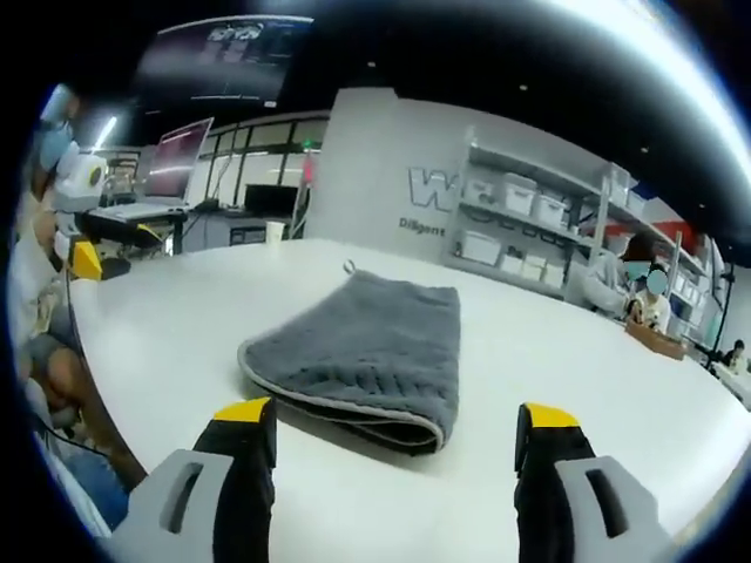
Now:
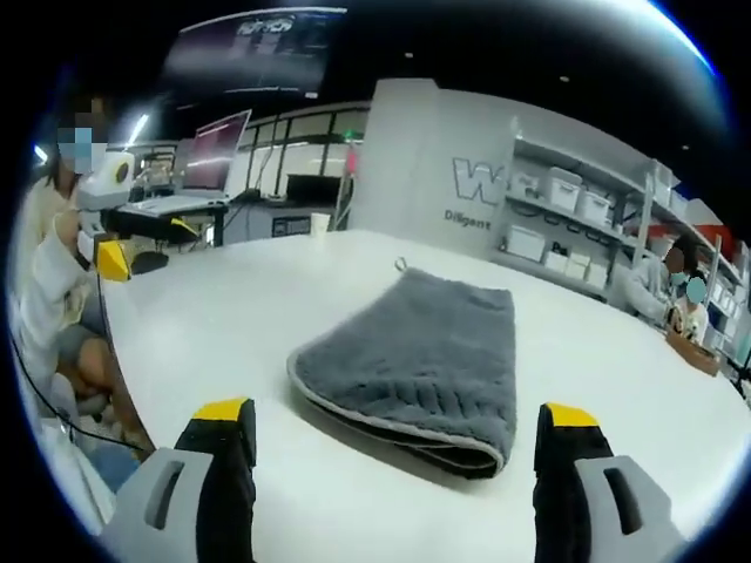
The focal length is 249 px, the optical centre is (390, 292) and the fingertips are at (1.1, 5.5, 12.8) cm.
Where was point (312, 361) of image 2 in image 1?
[260, 351]
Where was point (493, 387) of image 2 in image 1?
[434, 371]
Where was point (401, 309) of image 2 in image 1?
[349, 306]
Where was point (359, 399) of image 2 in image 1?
[302, 381]
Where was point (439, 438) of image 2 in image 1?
[376, 413]
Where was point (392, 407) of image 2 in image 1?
[333, 388]
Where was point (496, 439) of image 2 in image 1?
[434, 414]
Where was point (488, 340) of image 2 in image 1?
[432, 332]
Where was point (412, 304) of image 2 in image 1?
[359, 302]
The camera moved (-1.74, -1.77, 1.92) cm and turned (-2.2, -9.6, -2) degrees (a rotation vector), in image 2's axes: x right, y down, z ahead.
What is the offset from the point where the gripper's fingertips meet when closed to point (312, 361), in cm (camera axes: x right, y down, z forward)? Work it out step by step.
In image 1: (260, 351)
Lens distortion: large, but it has little effect on this depth
With the camera's turn undone = (260, 351) rotated by (2.2, 9.6, 2) degrees = (308, 334)
Shift in y = 334 - 361 = -27 px
Pixels from centre = 334 - 292 = 42 px
Depth = (focal length · move down - pixels from centre · move ahead) / shift = (249 · (-1.77) - 42 · 1.92) / (-27) = (-440.73 - 80.64) / (-27) = -521.37 / (-27) = 19.3 cm
Right of the camera ≈ -6.4 cm
Down from the camera ≈ 5.7 cm
Offset = (right, down, depth) - fingertips = (-6.4, 5.7, 19.3) - (1.1, 5.5, 12.8) = (-7.5, 0.2, 6.5) cm
Between the fingers? no
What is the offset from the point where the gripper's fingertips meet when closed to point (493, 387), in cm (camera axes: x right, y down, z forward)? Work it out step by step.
In image 1: (434, 371)
Lens distortion: too large to triangulate
Depth ≈ 20.4 cm
Right of the camera ≈ 9.5 cm
Down from the camera ≈ 8.8 cm
Offset = (right, down, depth) - fingertips = (9.5, 8.8, 20.4) - (1.1, 5.5, 12.8) = (8.4, 3.3, 7.6) cm
Between the fingers? no
